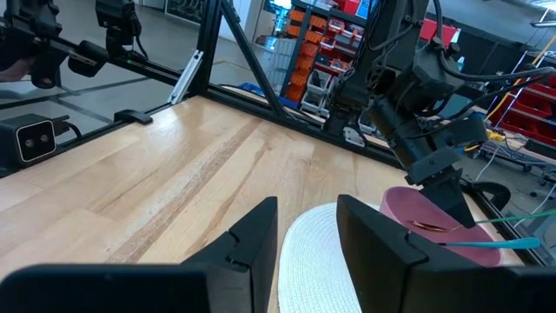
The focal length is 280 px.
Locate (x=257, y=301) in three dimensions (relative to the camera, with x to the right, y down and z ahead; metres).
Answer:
(-0.005, 0.033, 0.064)

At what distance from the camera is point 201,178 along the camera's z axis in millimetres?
417

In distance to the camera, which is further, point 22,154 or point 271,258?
point 22,154

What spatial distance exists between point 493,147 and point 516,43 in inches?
93.44

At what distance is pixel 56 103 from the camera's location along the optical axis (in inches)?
89.56

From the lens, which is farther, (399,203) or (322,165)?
(322,165)

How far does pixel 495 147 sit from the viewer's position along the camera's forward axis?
83.85 inches

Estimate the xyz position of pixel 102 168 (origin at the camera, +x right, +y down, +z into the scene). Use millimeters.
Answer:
(-234, 14, 369)

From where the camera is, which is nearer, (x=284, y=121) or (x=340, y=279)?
(x=340, y=279)

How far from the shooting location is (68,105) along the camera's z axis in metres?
2.295

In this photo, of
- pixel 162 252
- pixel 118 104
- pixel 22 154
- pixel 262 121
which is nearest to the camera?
pixel 162 252

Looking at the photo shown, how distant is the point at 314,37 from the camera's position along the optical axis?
8.140ft

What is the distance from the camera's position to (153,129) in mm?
499

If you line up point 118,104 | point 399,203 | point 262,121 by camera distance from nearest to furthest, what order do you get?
point 399,203, point 262,121, point 118,104

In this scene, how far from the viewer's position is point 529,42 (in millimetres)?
3524

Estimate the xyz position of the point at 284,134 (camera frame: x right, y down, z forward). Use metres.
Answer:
(0.012, -0.056, 0.664)

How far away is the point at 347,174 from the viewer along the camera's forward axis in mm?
578

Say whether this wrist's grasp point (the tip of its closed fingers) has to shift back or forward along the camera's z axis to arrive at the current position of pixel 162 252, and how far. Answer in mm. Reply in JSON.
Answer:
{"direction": "forward", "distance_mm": 166}

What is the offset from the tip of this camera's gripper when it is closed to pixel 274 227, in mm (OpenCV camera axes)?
(-12, 2, -25)

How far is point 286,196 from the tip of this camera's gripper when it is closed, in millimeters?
336

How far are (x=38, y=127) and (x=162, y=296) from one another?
406mm

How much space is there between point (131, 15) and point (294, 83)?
6.832 feet

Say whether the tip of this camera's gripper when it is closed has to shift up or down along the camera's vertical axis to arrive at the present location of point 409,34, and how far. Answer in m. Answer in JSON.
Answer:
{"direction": "up", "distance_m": 0.204}

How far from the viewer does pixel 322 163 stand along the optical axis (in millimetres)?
588

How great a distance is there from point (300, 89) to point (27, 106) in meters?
2.223

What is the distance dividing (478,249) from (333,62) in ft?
7.815

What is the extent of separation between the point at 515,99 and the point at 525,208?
1371 mm
